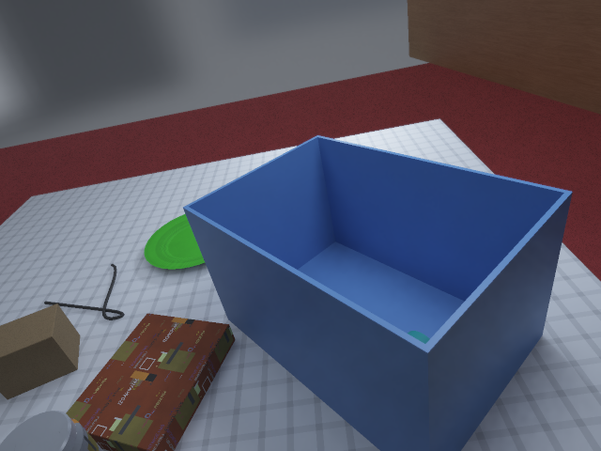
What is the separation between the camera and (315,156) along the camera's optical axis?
2.233 ft

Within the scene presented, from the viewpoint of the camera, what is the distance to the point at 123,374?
1.855ft

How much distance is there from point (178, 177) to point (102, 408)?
0.785 m

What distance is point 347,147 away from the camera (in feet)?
2.059

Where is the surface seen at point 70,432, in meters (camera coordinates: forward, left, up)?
(0.400, 0.227, -0.205)

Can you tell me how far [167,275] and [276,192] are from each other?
0.314m

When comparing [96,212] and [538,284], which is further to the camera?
[96,212]

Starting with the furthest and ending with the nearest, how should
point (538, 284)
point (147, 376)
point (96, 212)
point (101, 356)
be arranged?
point (96, 212) > point (101, 356) > point (147, 376) > point (538, 284)

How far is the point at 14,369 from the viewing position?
23.43 inches

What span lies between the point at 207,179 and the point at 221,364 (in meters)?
0.666

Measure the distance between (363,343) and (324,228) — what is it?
41.0 centimetres

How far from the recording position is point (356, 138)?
1195 mm

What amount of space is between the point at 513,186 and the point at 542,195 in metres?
0.031

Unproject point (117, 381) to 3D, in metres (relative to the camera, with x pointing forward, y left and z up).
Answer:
(0.556, 0.252, -0.215)

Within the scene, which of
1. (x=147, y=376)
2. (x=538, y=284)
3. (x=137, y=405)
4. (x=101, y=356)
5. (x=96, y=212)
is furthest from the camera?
(x=96, y=212)

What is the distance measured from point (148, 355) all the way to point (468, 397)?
0.429 m

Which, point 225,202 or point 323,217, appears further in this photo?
point 323,217

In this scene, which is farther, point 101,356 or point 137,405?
point 101,356

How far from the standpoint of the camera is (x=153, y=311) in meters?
0.720

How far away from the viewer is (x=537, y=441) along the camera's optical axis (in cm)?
43.1

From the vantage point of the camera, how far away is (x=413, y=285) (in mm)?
651

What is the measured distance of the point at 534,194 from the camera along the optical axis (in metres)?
0.441

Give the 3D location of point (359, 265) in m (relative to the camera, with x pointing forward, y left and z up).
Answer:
(0.716, -0.104, -0.071)
